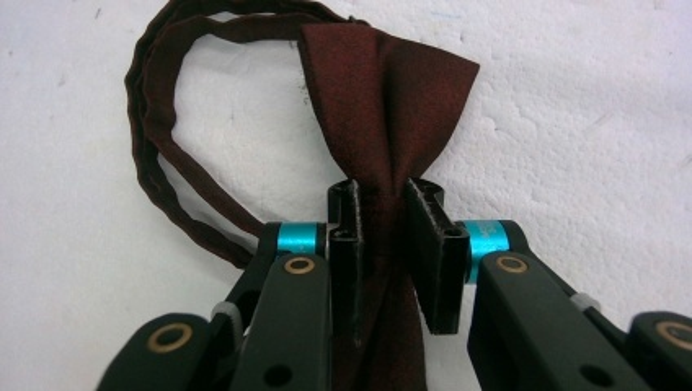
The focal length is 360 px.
Depth estimate for point (150, 290), please. I need it in inches.
5.1 inches.
If you stretched a string from point (625, 129) straight to point (632, 69), how long would it be (inches)?
0.8 inches.
I'd like to know the distance between point (150, 290) and point (88, 271). I need it in inches.
1.1 inches.
Can you tell how far point (134, 108) is from the camera (inches)?
4.6 inches.
What's the spatial distance between point (394, 313) and point (621, 155) (inches)?
3.5 inches.
Which sits closer to the camera, point (625, 129) or point (88, 271), in this frame?
Point (625, 129).
